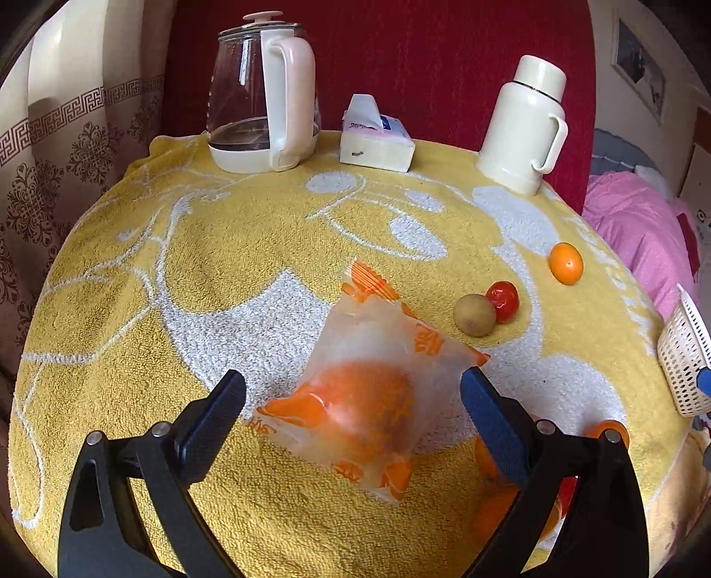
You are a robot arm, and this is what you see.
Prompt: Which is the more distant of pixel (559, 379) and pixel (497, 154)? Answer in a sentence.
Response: Between pixel (559, 379) and pixel (497, 154), the more distant from the lens is pixel (497, 154).

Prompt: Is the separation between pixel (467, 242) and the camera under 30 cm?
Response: Yes.

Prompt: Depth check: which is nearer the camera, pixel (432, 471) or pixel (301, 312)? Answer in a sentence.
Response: Checking pixel (432, 471) against pixel (301, 312), the one with less depth is pixel (432, 471).

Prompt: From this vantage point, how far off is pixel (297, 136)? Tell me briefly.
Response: By my estimate, pixel (297, 136) is 23.5 cm from the camera.

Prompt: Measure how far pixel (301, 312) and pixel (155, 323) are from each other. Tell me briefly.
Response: Going straight from pixel (301, 312) to pixel (155, 323) covers 9.6 cm.

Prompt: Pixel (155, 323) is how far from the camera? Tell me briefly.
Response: The camera sees pixel (155, 323) at a depth of 13.7 cm.

